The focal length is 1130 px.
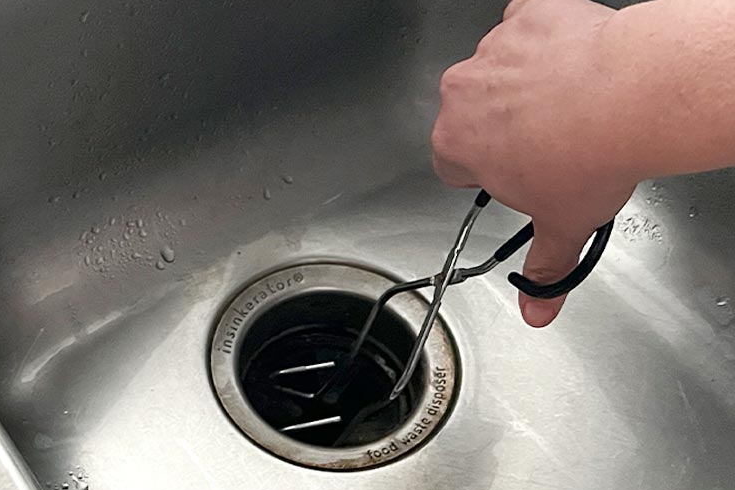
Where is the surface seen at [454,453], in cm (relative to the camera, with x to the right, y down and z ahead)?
(5, 12, 63)

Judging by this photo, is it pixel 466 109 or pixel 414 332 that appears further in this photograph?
pixel 414 332

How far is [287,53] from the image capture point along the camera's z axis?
2.25 feet

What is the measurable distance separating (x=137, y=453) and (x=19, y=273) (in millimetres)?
124

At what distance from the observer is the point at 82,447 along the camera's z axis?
0.61 meters

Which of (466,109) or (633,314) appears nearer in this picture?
(466,109)

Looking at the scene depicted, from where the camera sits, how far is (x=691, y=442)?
0.64 meters

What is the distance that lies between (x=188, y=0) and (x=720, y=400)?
377 mm

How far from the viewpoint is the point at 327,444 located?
65cm

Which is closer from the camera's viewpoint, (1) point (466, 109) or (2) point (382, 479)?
(1) point (466, 109)

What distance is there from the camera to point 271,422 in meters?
0.65

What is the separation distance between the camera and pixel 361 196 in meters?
0.72

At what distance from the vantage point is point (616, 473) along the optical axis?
2.07ft

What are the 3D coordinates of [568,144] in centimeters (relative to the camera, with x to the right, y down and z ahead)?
(8, -4, 44)

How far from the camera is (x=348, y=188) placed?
0.72 m

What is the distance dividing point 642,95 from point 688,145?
2cm

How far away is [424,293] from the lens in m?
0.69

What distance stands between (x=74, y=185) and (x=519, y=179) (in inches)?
11.2

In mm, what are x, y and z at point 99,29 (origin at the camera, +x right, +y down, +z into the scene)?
(-141, -113, 590)

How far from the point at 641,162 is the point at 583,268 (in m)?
0.11

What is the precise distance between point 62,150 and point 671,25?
1.16 ft
